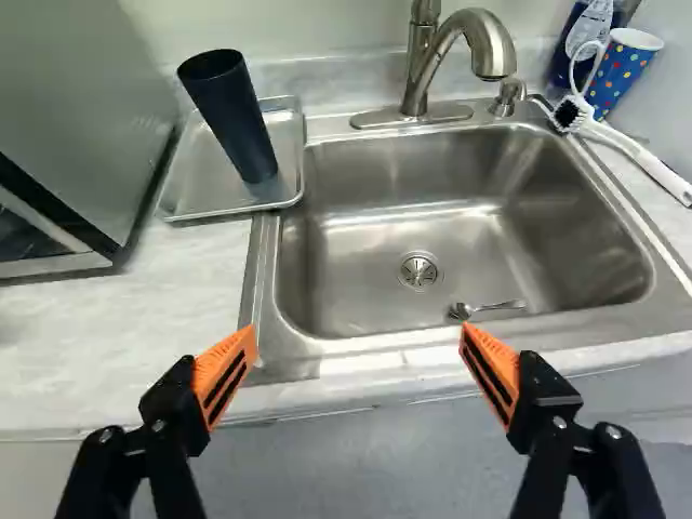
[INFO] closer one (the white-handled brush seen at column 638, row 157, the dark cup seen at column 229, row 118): the dark cup
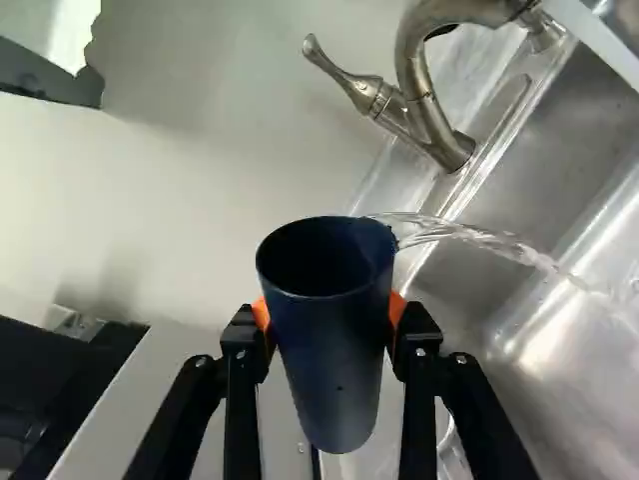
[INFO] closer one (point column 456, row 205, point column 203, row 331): point column 456, row 205
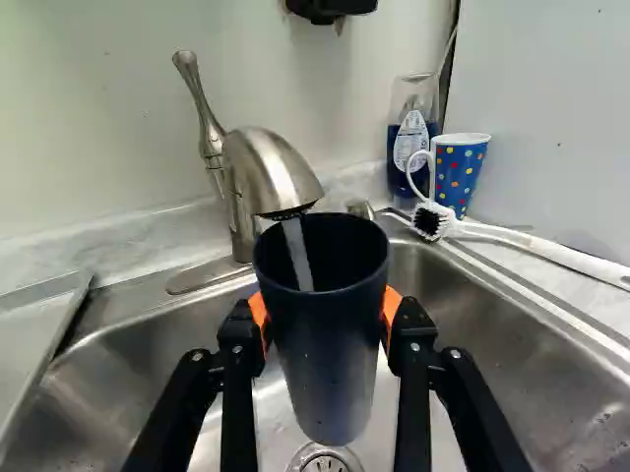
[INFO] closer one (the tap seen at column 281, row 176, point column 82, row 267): the tap seen at column 281, row 176
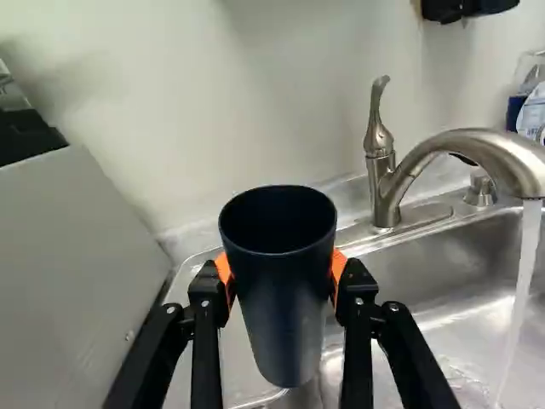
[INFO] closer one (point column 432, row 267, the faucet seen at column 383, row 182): the faucet seen at column 383, row 182
